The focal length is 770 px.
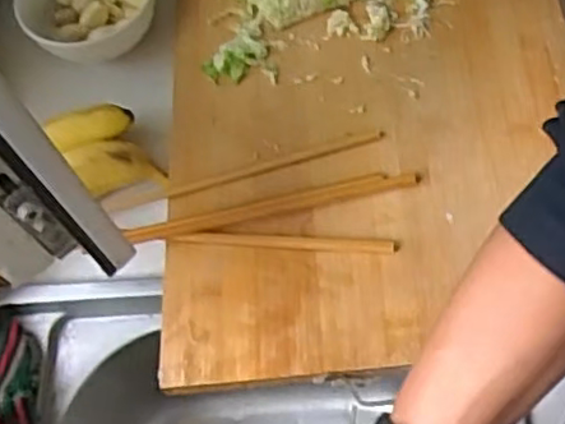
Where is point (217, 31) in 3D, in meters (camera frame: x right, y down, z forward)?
(-0.056, -0.158, 0.666)

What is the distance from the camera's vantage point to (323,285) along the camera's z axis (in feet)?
1.80

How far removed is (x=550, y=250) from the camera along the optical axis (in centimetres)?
31.3

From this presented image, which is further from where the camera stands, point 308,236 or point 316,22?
point 316,22

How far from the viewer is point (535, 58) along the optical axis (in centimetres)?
61.3

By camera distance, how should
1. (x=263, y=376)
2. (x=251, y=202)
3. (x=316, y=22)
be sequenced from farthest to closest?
(x=316, y=22), (x=251, y=202), (x=263, y=376)

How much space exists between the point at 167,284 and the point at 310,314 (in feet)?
0.34

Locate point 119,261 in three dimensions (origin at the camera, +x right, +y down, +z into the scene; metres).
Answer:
(-0.090, 0.027, 0.443)

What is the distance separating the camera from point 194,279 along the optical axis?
0.56 m

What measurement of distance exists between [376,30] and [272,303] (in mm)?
251

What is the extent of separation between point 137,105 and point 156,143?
37 mm

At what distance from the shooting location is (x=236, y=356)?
1.743 feet

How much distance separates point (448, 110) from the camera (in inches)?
23.65

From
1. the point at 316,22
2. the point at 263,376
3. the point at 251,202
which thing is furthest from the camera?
the point at 316,22

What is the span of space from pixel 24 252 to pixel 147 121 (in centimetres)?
26.5

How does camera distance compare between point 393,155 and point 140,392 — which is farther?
point 140,392

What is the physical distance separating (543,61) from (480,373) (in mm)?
361

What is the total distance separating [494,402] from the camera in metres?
0.33

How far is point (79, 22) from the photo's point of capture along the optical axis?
2.230 ft

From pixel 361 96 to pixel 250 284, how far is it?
178 millimetres

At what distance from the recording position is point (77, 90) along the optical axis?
0.65 meters

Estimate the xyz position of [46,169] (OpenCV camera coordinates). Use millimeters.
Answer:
(-103, -19, 348)
